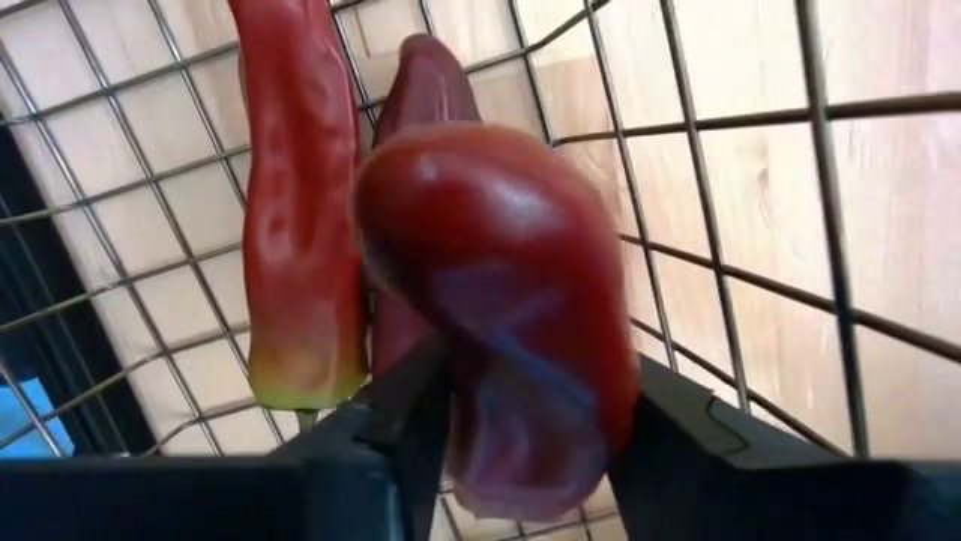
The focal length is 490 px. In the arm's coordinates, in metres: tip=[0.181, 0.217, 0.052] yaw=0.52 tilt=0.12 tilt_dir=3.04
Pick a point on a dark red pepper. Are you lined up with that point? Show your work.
Dark red pepper: pixel (503, 301)
Spot straight below the gripper: (527, 353)
Offset right in the image ≈ -0.004 m
Offset up in the image ≈ 0.025 m
Image right, in the arm's axes = (cos(yaw), sin(yaw)) = (cos(0.52), sin(0.52)) = (0.868, 0.497)
Image up, in the arm's axes = (-sin(yaw), cos(yaw)) = (-0.497, 0.868)
Move = offset right · image right + offset up · image up = -0.004 · (0.868, 0.497) + 0.025 · (-0.497, 0.868) = (-0.016, 0.020) m
Target = tip + move = (0.181, 0.217) + (-0.016, 0.020) = (0.165, 0.237) m
Length of the move = √((-0.016)² + 0.020²) = 0.026 m
Lined up (within 0.02 m)? 0.026 ≥ 0.02, so no
